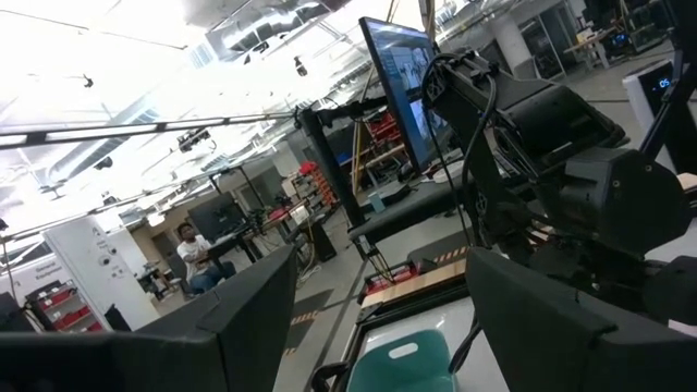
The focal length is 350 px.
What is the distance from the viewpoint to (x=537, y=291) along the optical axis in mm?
74

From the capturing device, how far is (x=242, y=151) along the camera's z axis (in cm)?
499.4

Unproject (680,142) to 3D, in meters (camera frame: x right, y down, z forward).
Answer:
(1.371, -0.239, 1.458)

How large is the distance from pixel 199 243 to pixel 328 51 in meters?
2.955

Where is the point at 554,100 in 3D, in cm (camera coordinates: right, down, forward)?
(18.3, -8.9, 31.5)

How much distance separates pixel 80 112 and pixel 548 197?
15.518ft

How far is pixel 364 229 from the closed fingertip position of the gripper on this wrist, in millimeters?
945

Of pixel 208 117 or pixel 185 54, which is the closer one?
pixel 185 54

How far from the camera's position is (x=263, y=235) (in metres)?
4.537

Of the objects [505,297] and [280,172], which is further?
[280,172]

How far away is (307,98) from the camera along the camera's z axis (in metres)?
4.842

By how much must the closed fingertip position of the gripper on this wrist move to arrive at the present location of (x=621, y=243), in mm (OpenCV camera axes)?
(185, 13, 143)

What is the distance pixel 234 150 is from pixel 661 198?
513.2cm

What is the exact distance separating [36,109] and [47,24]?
3.261 ft

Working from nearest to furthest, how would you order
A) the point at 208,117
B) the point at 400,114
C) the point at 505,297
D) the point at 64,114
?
1. the point at 505,297
2. the point at 400,114
3. the point at 64,114
4. the point at 208,117

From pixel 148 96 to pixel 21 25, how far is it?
1341 millimetres

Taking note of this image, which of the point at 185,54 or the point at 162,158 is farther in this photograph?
the point at 162,158

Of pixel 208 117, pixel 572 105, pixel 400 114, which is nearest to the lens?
pixel 572 105

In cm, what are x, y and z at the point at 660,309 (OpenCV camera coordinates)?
(25.5, 9.1, 28.8)

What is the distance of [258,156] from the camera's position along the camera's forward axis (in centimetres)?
498.8

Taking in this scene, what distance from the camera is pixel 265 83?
4.773 meters

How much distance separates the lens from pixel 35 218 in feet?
13.098

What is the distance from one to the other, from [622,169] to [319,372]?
59.5 centimetres

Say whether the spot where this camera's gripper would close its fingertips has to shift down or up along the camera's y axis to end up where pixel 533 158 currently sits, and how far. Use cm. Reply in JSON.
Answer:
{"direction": "up", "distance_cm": 5.6}

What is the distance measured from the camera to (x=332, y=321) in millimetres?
2951

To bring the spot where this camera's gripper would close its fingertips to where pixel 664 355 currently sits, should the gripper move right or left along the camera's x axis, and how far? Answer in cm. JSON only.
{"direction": "right", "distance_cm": 3.2}

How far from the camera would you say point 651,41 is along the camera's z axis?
4.321m
